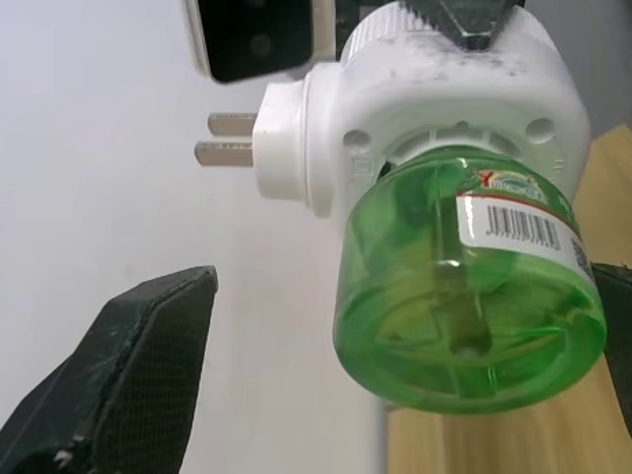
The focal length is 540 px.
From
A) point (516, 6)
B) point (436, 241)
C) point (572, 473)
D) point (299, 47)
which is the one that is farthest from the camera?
point (572, 473)

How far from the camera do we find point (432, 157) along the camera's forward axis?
9.1cm

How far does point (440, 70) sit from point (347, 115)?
0.020 m

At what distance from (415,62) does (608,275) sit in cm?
5.3

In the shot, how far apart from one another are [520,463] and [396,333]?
0.316 meters

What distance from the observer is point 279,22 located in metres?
0.190

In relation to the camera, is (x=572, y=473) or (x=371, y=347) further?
(x=572, y=473)

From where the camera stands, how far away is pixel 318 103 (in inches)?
4.65

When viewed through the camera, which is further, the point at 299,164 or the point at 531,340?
the point at 299,164

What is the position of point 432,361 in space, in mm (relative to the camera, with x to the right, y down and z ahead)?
(20, 21, 90)

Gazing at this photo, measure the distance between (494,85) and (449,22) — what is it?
0.057 feet

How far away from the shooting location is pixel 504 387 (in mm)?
91

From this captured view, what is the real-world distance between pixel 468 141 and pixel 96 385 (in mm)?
78

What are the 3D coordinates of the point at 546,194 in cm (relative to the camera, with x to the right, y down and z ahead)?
(3.8, -0.7, 8.7)

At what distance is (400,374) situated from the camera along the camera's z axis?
3.64 inches

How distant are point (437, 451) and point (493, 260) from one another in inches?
14.56

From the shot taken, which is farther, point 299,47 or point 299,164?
point 299,47

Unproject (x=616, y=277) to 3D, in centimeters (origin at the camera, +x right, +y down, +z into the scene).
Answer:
(4.9, 0.7, 8.4)

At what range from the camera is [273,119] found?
12.2 centimetres

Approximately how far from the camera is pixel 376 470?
456mm

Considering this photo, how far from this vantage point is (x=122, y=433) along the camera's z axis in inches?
2.56

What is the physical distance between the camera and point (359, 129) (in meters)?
0.108

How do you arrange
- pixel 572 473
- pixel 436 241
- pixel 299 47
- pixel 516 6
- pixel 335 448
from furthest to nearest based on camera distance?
pixel 335 448, pixel 572 473, pixel 299 47, pixel 516 6, pixel 436 241
